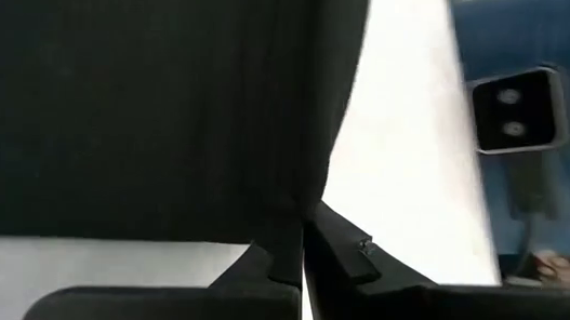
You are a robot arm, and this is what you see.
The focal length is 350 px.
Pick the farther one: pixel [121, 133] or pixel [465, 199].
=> pixel [465, 199]
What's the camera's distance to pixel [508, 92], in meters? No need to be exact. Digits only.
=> 0.20
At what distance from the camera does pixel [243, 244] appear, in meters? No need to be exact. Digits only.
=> 0.11
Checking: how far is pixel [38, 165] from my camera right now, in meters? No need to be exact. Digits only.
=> 0.09
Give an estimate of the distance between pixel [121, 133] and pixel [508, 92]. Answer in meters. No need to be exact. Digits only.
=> 0.20
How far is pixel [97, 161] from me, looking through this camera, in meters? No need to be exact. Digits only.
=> 0.09
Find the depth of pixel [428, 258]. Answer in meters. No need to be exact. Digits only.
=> 0.18
